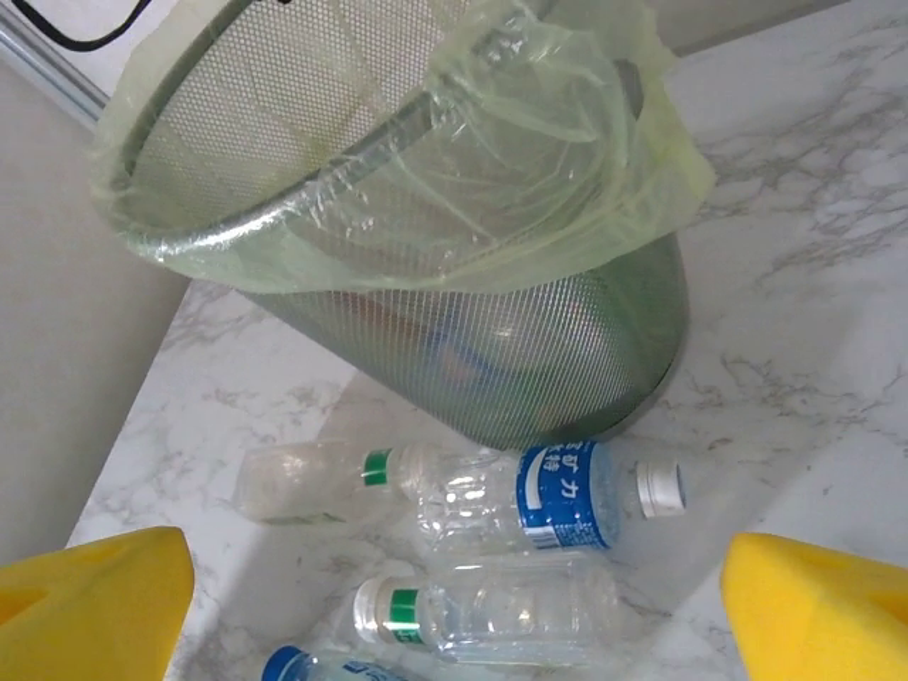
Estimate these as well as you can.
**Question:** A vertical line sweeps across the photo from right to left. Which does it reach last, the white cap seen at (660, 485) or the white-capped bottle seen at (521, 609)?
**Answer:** The white-capped bottle

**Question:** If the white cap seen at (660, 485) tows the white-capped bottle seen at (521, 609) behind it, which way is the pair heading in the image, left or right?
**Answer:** Right

